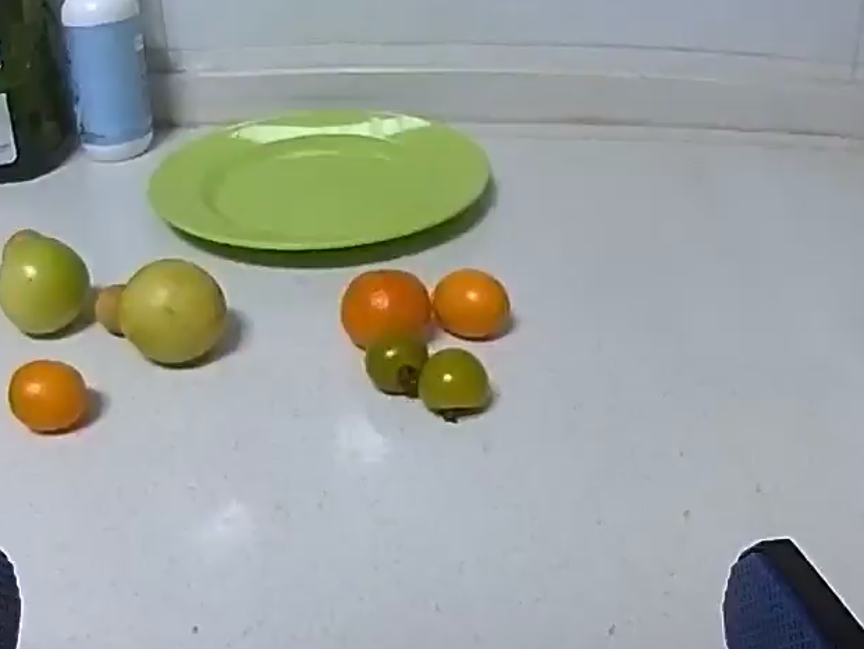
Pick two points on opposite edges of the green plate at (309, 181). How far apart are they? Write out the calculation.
Physical size ≈ 22.3 cm
Edges: (149, 188), (490, 173)
Apparent size = √((490 − 149)² + (188 − 173)²) = 341 px
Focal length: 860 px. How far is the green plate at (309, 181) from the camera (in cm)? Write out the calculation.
Depth = focal length × physical size ÷ apparent size = 860 × 22.3 ÷ 341 = 56.2 cm
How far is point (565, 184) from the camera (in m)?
0.578
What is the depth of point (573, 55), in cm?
66.8
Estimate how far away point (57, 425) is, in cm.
35.8
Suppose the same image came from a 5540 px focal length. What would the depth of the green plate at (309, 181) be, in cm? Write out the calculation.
Depth = focal length × physical size ÷ apparent size = 5540 × 22.3 ÷ 341 = 362.3 cm
